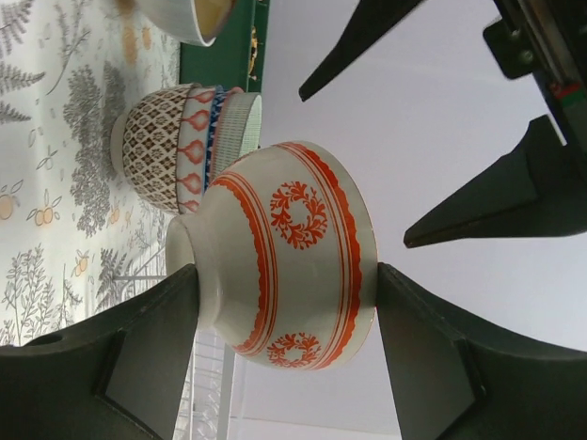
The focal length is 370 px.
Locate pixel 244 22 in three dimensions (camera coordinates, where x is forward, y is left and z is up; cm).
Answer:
(41.9, 5.6, 22.5)

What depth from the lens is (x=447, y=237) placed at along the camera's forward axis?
17.9cm

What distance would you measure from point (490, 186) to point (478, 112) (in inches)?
23.57

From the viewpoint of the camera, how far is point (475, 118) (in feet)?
2.28

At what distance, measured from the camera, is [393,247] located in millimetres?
759

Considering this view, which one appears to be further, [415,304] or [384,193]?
[384,193]

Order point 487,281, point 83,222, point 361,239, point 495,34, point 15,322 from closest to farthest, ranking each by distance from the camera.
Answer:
point 361,239, point 15,322, point 495,34, point 83,222, point 487,281

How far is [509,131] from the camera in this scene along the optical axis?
699mm

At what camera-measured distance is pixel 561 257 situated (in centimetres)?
74.8

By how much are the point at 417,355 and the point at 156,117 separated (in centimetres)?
24.3

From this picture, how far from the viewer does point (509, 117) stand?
69.3cm

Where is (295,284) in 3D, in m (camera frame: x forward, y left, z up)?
(0.131, -0.001, -0.023)

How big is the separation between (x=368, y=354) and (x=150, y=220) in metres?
0.61

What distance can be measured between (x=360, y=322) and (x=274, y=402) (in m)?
0.82

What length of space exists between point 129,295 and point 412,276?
1.884 feet

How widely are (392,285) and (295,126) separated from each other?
24.07 inches

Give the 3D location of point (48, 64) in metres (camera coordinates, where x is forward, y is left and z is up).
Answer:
(0.206, 0.138, 0.088)

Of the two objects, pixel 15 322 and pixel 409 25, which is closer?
pixel 15 322

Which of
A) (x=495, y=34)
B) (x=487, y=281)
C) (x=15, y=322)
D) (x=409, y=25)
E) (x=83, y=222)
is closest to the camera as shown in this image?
(x=15, y=322)

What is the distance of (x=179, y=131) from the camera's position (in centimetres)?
26.3

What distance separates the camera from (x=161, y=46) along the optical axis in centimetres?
37.5

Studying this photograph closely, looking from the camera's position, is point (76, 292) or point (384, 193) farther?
point (384, 193)

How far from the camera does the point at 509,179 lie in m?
0.18
